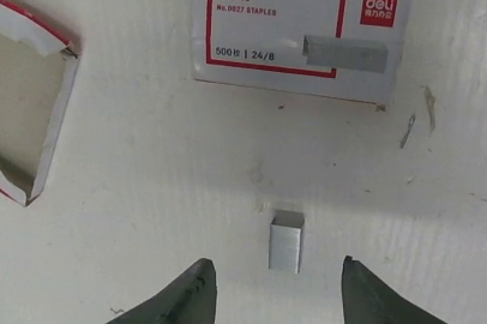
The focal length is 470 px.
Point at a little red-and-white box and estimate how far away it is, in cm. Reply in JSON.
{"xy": [296, 27], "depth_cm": 14.3}
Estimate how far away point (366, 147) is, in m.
0.168
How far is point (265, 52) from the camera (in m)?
0.148
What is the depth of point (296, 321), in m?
0.206
